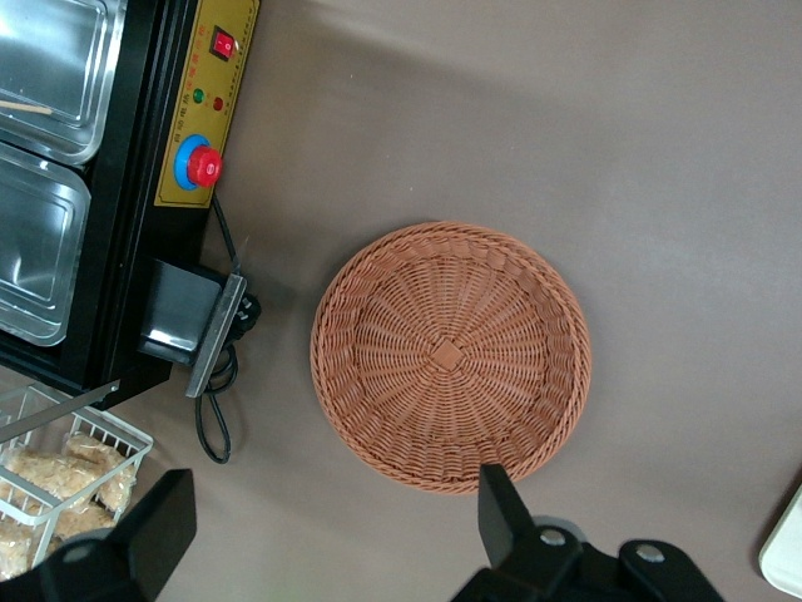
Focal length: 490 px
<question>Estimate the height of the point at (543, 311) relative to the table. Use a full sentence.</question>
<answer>Measured up from the table, the point at (543, 311) is at 0.022 m.</answer>
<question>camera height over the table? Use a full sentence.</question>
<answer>The lens's height over the table is 0.542 m.</answer>
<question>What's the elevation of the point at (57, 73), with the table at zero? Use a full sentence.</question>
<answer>Relative to the table, the height of the point at (57, 73) is 0.124 m.</answer>
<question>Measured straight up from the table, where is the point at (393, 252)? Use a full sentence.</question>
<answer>Relative to the table, the height of the point at (393, 252) is 0.043 m.</answer>
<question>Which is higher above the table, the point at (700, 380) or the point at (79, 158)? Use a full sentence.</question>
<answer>Of the point at (700, 380) and the point at (79, 158), the point at (79, 158) is higher.</answer>
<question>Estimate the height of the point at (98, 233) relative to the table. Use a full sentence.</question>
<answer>Relative to the table, the height of the point at (98, 233) is 0.139 m.</answer>
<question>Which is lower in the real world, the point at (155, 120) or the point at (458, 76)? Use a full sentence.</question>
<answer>The one that's lower is the point at (458, 76).</answer>
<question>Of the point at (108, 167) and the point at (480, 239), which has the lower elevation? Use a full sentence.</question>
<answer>The one that's lower is the point at (480, 239).</answer>
